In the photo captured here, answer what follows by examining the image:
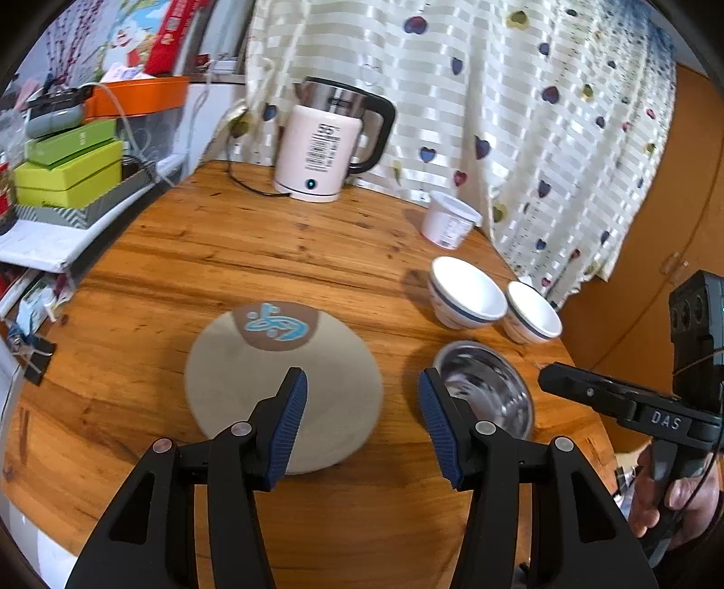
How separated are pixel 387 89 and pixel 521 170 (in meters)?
0.434

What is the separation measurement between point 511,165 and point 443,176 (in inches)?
7.81

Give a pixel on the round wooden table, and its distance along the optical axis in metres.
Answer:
[226, 253], 0.322 metres

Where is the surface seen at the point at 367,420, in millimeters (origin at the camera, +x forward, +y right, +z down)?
(189, 5, 84)

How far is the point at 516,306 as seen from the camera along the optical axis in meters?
0.343

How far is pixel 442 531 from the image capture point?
0.531 ft

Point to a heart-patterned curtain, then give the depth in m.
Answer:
(521, 113), 0.485 m

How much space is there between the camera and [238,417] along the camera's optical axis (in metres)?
0.169

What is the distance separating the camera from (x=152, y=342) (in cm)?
20.2

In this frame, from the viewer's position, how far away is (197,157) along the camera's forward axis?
55.9 cm

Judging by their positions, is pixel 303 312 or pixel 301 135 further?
pixel 301 135

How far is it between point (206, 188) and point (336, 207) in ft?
0.854

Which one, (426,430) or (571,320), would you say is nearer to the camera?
(426,430)

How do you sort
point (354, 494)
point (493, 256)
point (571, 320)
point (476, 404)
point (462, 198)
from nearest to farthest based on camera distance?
point (354, 494)
point (476, 404)
point (493, 256)
point (462, 198)
point (571, 320)

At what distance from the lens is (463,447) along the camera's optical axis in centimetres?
6.9

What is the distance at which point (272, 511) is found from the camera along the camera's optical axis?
0.477ft

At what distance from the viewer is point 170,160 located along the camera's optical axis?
1.647 ft

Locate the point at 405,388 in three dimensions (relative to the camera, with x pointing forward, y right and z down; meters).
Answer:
(0.263, 0.045, 0.084)

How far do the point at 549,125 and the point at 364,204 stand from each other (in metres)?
0.593
